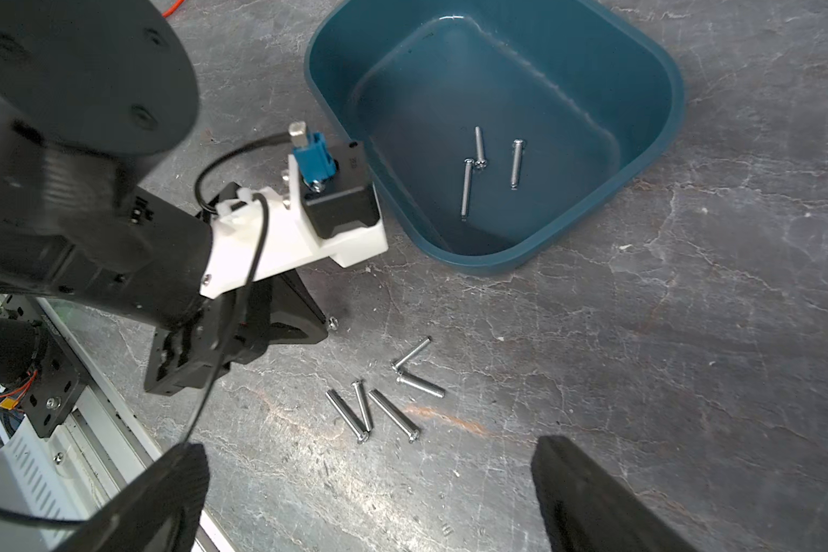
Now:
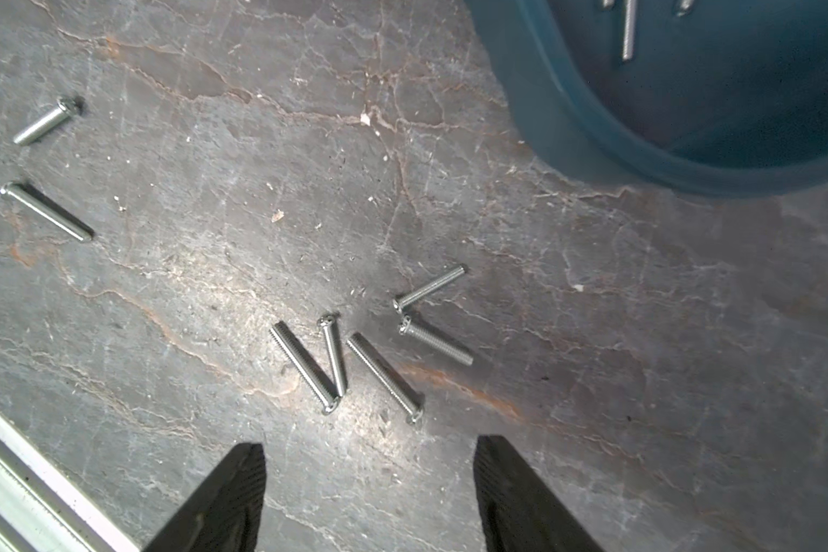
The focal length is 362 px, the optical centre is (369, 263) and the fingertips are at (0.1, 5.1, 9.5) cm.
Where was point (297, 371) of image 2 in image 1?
[343, 419]
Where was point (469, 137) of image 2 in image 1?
[422, 267]
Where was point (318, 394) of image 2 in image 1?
[356, 434]
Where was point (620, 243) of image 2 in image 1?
[519, 307]
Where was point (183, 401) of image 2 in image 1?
[279, 451]
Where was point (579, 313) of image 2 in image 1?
[505, 354]
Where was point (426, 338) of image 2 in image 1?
[414, 384]
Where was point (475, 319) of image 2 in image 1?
[443, 369]
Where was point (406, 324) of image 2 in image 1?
[399, 377]
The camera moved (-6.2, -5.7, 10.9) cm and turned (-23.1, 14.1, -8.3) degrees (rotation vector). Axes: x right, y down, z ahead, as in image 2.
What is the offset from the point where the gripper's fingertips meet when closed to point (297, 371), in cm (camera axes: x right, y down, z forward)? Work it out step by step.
Match in image 1: (343, 419)
Lens distortion: small
With the camera's turn undone = (343, 419) rotated by (23.1, -14.1, 8.3) degrees = (243, 256)
Parallax in y = 256 - 371 = -115 px
Pixels from centre = 256 - 263 = -7 px
Depth = (focal length * move down - pixels from centre * move ahead) / parallax = (362 * (-5.7) - (-7) * 10.9) / (-115) = (-2063.4 - (-76.3)) / (-115) = -1987.1 / (-115) = 17.3 cm
Right of the camera ~ -3.5 cm
Down from the camera ~ 4.8 cm
From the fingertips = (right, down, depth) - fingertips = (-3.5, 4.8, 17.3) - (0.1, 5.1, 9.5) = (-3.6, -0.3, 7.8) cm
If I closed now, would that point be between the fingertips? no
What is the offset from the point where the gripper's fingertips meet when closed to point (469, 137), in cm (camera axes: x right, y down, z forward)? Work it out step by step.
Match in image 1: (422, 267)
Lens distortion: small
With the camera's turn undone = (422, 267) rotated by (23.1, -14.1, 8.3) degrees = (342, 115)
Parallax in x = 342 - 469 = -127 px
Pixels from centre = 342 - 369 = -27 px
Depth = (focal length * move right - pixels from centre * move ahead) / parallax = (362 * (-6.2) - (-27) * 10.9) / (-127) = (-2244.4 - (-294.3)) / (-127) = -1950.1 / (-127) = 15.4 cm
Right of the camera ~ 4.2 cm
Down from the camera ~ -5.0 cm
From the fingertips = (right, down, depth) - fingertips = (4.2, -5.0, 15.4) - (0.1, 5.1, 9.5) = (4.1, -10.1, 5.9) cm
If I closed now, would that point be between the fingertips? no
